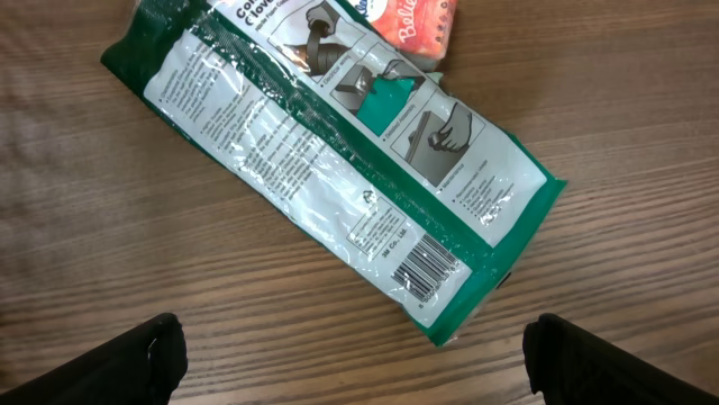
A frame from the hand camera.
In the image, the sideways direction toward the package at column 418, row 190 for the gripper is right.
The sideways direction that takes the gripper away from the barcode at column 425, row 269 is left.
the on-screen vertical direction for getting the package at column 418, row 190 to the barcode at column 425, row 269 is down
